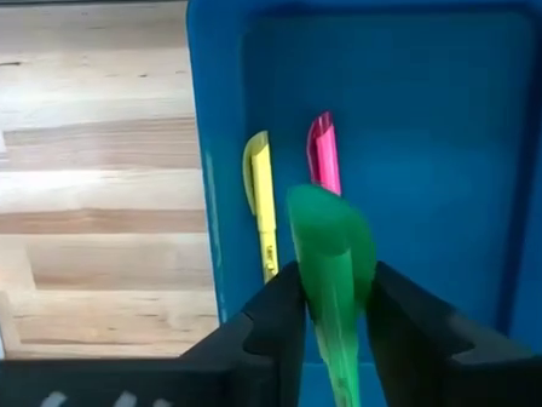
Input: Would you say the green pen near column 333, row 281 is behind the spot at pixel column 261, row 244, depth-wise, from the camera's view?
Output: nope
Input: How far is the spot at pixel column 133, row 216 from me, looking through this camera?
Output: Maybe 27.2 cm.
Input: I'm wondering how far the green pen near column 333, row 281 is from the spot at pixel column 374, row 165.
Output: The distance is about 16.6 cm.
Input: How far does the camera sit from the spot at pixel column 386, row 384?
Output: Roughly 8.4 cm.
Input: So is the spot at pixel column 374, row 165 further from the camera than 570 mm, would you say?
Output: nope
